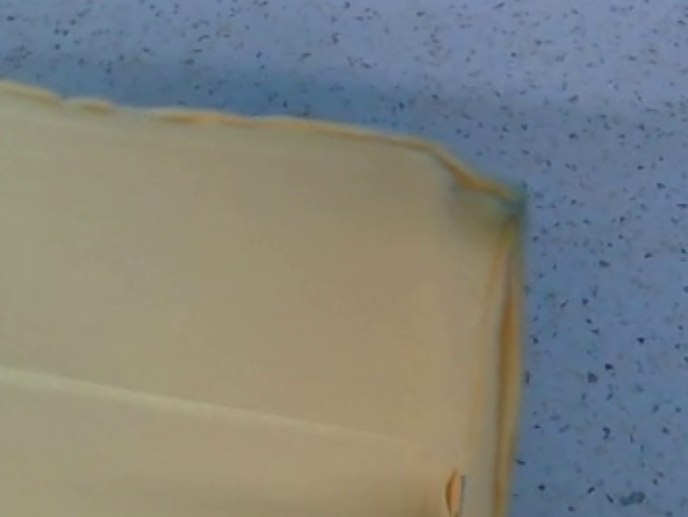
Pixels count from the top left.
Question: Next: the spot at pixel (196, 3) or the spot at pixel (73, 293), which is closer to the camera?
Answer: The spot at pixel (73, 293).

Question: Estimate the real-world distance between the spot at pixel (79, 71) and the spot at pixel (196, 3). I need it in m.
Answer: 0.055 m.

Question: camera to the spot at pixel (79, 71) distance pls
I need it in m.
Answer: 0.325 m.

